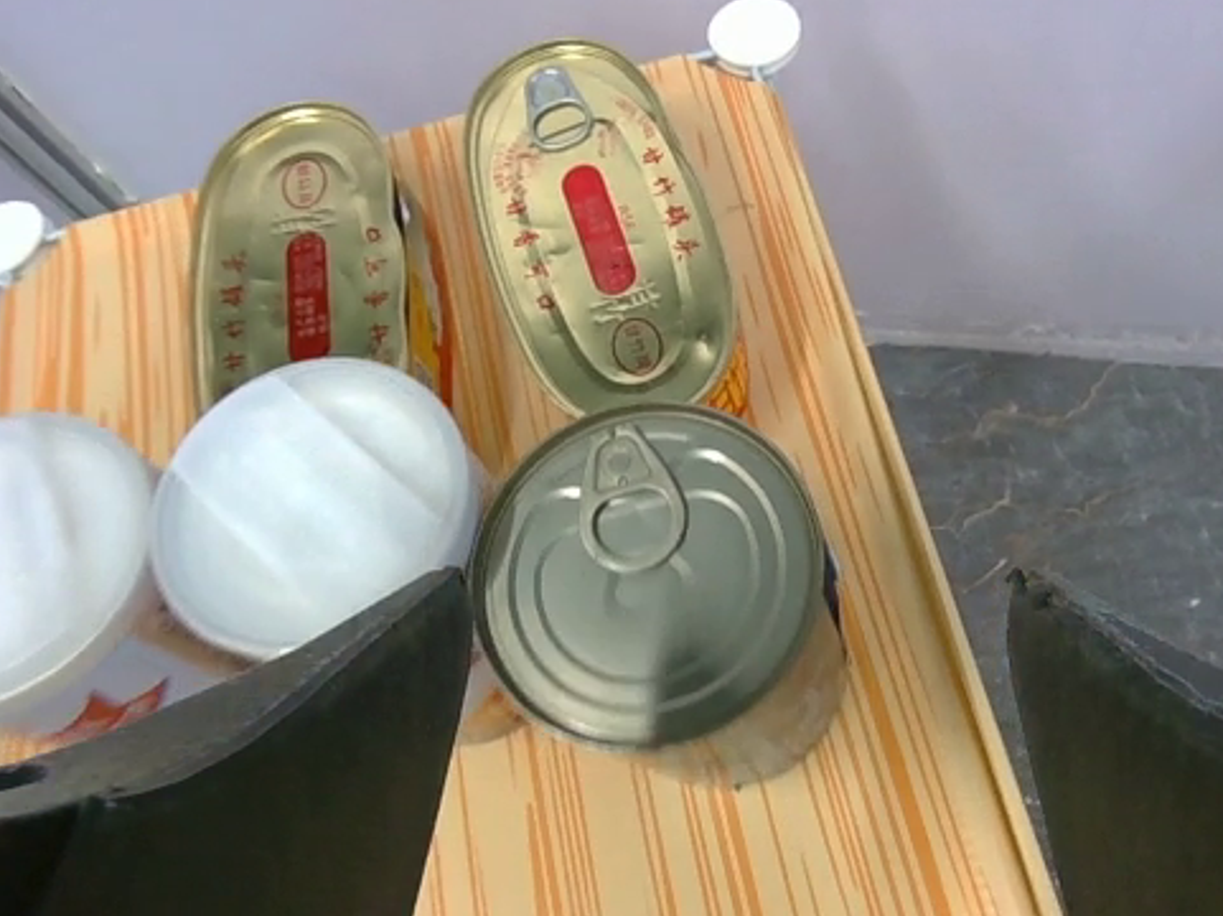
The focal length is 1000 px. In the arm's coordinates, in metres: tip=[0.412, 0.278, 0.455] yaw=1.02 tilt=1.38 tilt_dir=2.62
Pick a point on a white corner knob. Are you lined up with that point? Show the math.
White corner knob: pixel (756, 31)
Spot straight below the gripper: (778, 700)
Offset right in the picture: about -0.010 m
Offset up in the picture: about 0.277 m
Picture right, in the arm's axes = (cos(yaw), sin(yaw)) = (cos(1.02), sin(1.02)) = (0.523, 0.852)
Picture up, in the arm's axes = (-sin(yaw), cos(yaw)) = (-0.852, 0.523)
Move = offset right * picture right + offset up * picture up = -0.010 * (0.523, 0.852) + 0.277 * (-0.852, 0.523) = (-0.241, 0.136) m
Target = tip + move = (0.412, 0.278) + (-0.241, 0.136) = (0.171, 0.414) m
Length of the move = sqrt((-0.241)^2 + 0.136^2) = 0.277 m
Lined up (within 0.02 m)? 0.277 >= 0.02, so no
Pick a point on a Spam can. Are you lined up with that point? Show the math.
Spam can: pixel (316, 253)
Spot straight below the gripper: (778, 700)
Offset right in the picture: about -0.152 m
Offset up in the picture: about 0.166 m
Picture right, in the arm's axes = (cos(yaw), sin(yaw)) = (cos(1.02), sin(1.02)) = (0.523, 0.852)
Picture up, in the arm's axes = (-sin(yaw), cos(yaw)) = (-0.852, 0.523)
Move = offset right * picture right + offset up * picture up = -0.152 * (0.523, 0.852) + 0.166 * (-0.852, 0.523) = (-0.221, -0.043) m
Target = tip + move = (0.412, 0.278) + (-0.221, -0.043) = (0.191, 0.235) m
Length of the move = sqrt((-0.221)^2 + (-0.043)^2) = 0.225 m
Lined up (within 0.02 m)? 0.225 >= 0.02, so no
